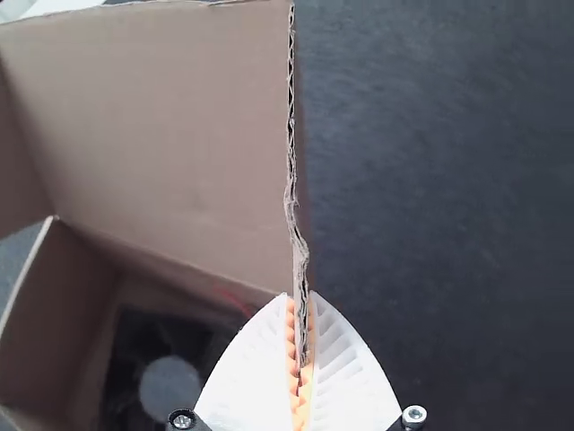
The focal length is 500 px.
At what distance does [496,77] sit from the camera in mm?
343

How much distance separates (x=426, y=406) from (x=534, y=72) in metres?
0.271

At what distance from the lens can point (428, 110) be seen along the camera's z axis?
341 millimetres

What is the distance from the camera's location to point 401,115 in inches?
13.57

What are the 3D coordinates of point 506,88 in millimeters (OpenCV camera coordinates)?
(164, -107, 336)

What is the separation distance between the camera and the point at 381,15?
40.3cm

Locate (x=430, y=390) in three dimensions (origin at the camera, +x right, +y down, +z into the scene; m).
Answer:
(0.076, 0.092, 0.253)

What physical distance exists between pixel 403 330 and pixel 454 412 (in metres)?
0.059

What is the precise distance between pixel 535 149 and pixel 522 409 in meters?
0.179

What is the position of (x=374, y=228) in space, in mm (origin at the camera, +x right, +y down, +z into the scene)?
(50, 1, 308)

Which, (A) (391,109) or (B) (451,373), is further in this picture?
(A) (391,109)

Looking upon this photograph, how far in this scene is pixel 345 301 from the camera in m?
0.290

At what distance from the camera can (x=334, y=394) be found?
110 millimetres

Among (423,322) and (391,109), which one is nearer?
(423,322)

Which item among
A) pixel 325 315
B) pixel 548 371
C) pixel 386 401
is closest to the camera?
pixel 386 401

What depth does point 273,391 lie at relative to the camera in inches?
4.41

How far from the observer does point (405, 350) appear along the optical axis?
0.268m

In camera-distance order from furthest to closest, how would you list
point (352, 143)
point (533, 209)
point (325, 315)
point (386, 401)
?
point (352, 143), point (533, 209), point (325, 315), point (386, 401)

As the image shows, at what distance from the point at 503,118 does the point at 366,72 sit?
0.380 feet

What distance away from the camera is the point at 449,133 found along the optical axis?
32.8 cm

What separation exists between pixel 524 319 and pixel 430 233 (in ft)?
0.268

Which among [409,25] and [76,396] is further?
[409,25]

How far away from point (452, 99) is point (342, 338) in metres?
0.269
